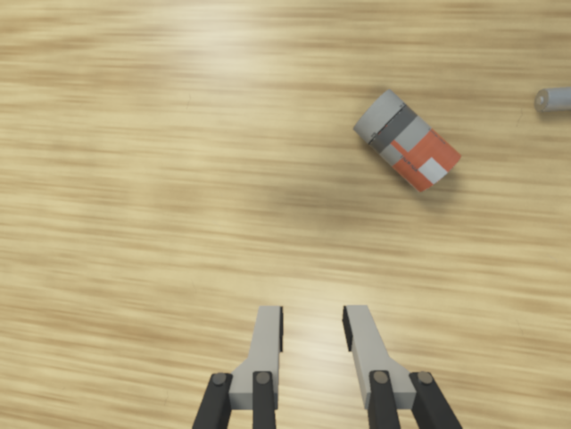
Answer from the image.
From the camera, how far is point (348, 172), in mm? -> around 218 millimeters
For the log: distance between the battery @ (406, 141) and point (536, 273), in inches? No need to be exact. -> around 5 inches
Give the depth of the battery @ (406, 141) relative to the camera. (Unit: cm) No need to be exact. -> around 18 centimeters
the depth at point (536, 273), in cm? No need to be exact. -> around 20 centimeters
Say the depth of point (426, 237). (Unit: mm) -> around 213 millimeters
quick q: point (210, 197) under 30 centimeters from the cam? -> yep
